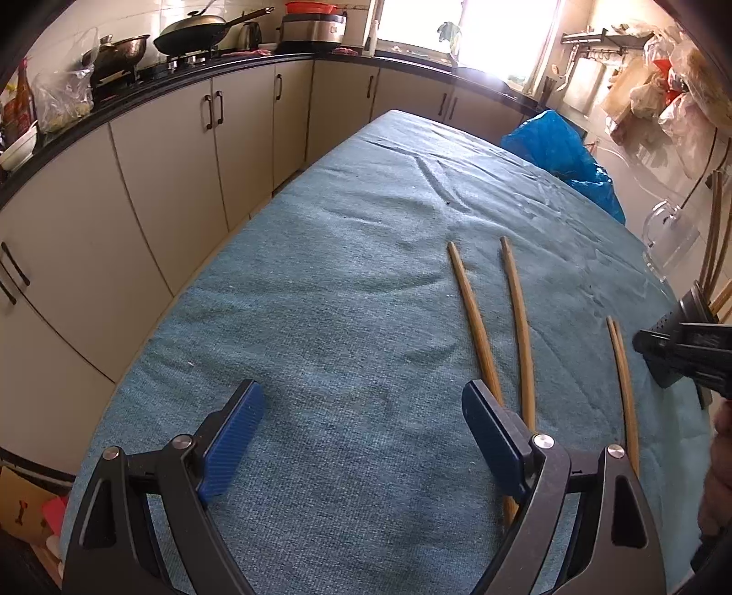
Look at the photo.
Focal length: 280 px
Seen from the camera, pixel (451, 123) lies at a depth of 113.8 cm.
Seen from the camera, pixel (352, 404) lies at a depth of 12.2 cm.
Seen from the camera, pixel (352, 524) lies at a depth of 8.9 cm.
Seen from the camera, pixel (380, 289) lies at a depth of 16.6 cm.
